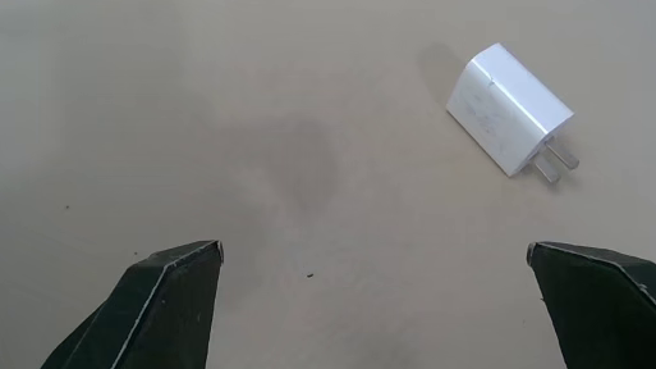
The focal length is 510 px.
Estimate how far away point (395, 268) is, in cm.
20.6
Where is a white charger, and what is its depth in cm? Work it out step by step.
Pixel: (500, 103)
Opposite edges: (486, 151), (547, 89)
Size in pixels = √((547 - 486)² + (151 - 89)²) = 87 px
Physical size ≈ 3.7 cm
Depth = focal length × physical size / size in pixels = 510 × 3.7 / 87 = 21.7 cm
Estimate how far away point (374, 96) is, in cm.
24.3
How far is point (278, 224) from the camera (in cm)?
20.7
